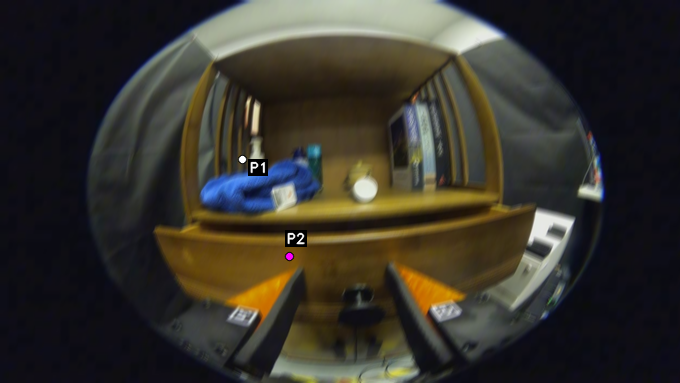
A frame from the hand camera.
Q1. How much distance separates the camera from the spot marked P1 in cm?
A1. around 45.7 cm

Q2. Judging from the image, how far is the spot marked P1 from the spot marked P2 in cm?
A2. around 43.1 cm

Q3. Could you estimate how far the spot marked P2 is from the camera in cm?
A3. around 14.5 cm

